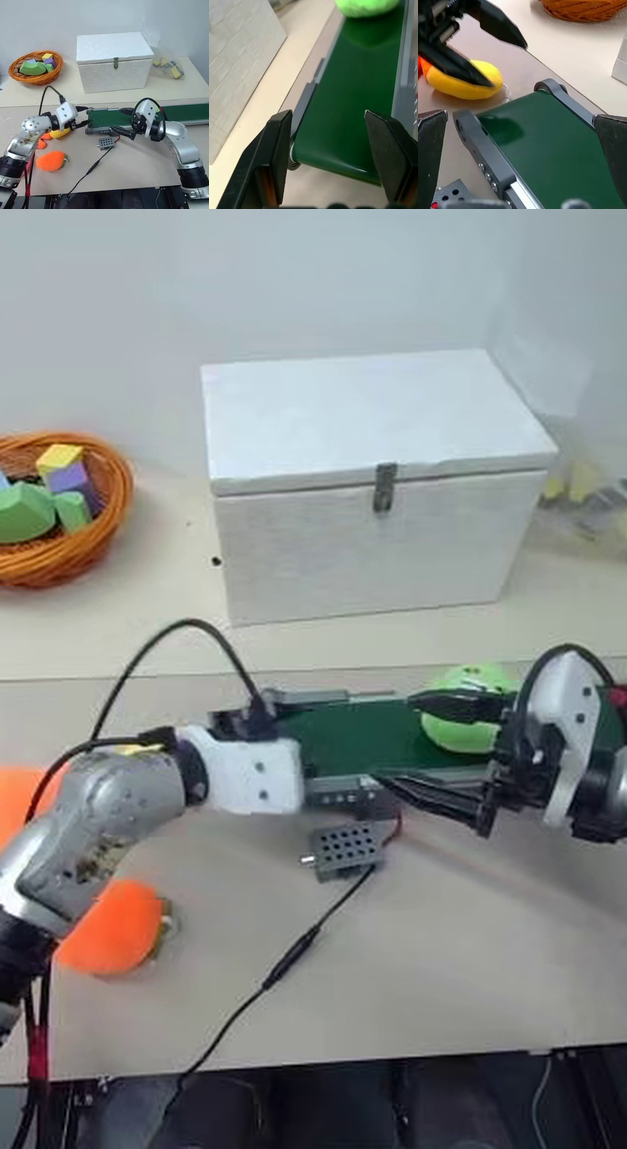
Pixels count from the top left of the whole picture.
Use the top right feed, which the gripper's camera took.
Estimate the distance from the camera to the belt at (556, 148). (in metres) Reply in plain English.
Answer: The range from the camera to the belt at (556, 148) is 0.210 meters.
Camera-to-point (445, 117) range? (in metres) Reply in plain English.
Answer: Looking through the camera, point (445, 117) is about 0.097 meters away.
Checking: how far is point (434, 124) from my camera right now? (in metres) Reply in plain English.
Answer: The range from the camera to point (434, 124) is 0.083 meters.
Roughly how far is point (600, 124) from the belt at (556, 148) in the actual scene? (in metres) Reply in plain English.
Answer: The direct distance between point (600, 124) and the belt at (556, 148) works out to 0.115 meters.
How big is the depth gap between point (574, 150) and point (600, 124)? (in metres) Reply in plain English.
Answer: The distance from the camera to point (574, 150) minus the distance to point (600, 124) comes out to 0.110 meters.
